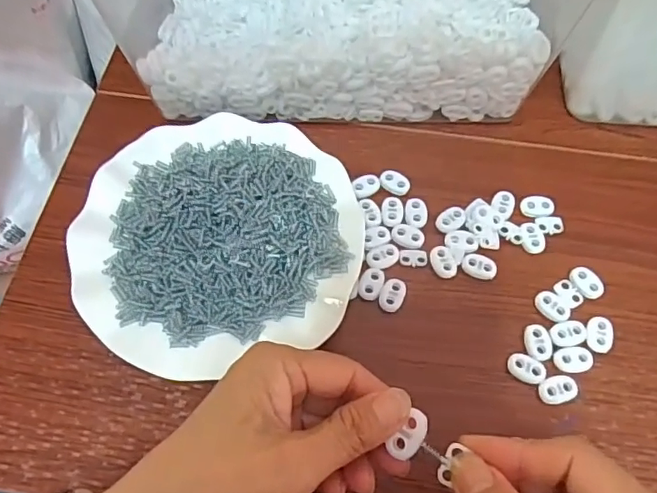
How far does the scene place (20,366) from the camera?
0.33 m

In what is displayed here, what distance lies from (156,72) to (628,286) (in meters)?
0.35

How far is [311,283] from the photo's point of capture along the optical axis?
1.099 feet

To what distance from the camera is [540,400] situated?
321 mm

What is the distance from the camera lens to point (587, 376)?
0.33 metres

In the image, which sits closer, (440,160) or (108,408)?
(108,408)

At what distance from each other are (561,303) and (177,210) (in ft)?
0.85

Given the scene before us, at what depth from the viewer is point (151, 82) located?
372 mm

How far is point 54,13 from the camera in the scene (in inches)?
30.26

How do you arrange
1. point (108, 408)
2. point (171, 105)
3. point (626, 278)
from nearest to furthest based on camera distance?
point (108, 408) → point (626, 278) → point (171, 105)

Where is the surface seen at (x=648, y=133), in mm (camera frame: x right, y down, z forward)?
(243, -86, 408)

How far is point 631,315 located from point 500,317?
0.08 metres

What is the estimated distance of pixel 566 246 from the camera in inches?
14.41

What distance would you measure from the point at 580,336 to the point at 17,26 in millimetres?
793

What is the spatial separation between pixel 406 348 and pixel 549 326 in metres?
0.09

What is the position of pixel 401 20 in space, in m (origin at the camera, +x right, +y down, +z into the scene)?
(0.050, -0.154, 0.362)

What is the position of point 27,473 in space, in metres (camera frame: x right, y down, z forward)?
(-0.173, 0.131, 0.300)

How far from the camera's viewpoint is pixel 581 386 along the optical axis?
32.6 cm

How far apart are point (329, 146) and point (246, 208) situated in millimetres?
90

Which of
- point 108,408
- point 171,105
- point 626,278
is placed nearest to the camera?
point 108,408

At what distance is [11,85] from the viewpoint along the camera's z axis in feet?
2.43

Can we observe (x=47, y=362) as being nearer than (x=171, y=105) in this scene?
Yes

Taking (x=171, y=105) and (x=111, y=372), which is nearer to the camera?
(x=111, y=372)
